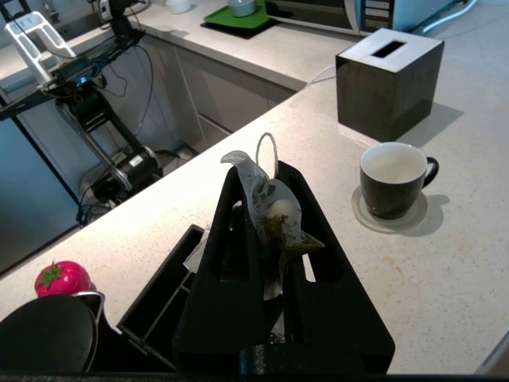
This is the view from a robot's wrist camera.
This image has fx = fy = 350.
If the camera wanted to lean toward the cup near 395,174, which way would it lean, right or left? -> right
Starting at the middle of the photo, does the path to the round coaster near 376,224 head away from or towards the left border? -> away from
